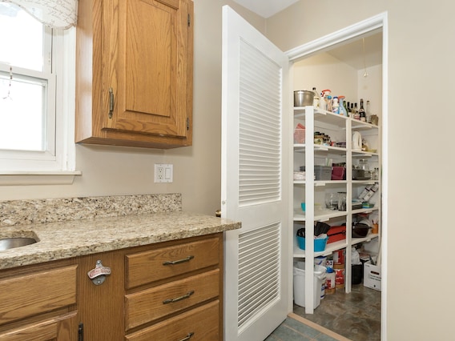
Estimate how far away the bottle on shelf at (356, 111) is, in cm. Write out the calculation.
Edges: (355, 102), (357, 119)
Physical size ~ 21.2 cm
Apparent size = sqrt((357 - 355)**2 + (119 - 102)**2) = 17 px
Focal length ~ 270 px
Distance = focal length * physical size / apparent size = 270 * 21.2 / 17 = 336.7 cm
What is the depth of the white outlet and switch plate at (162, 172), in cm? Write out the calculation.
Edges: (154, 173), (173, 173)
Physical size ~ 12.8 cm
Apparent size = 173 - 154 = 19 px
Distance = focal length * physical size / apparent size = 270 * 12.8 / 19 = 181.9 cm
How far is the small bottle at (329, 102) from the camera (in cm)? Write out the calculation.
Edges: (329, 95), (329, 111)
Physical size ~ 17.3 cm
Apparent size = 111 - 95 = 16 px
Distance = focal length * physical size / apparent size = 270 * 17.3 / 16 = 291.9 cm
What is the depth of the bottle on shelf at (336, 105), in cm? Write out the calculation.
Edges: (335, 96), (335, 113)
Physical size ~ 18.7 cm
Apparent size = 113 - 96 = 17 px
Distance = focal length * physical size / apparent size = 270 * 18.7 / 17 = 297.0 cm
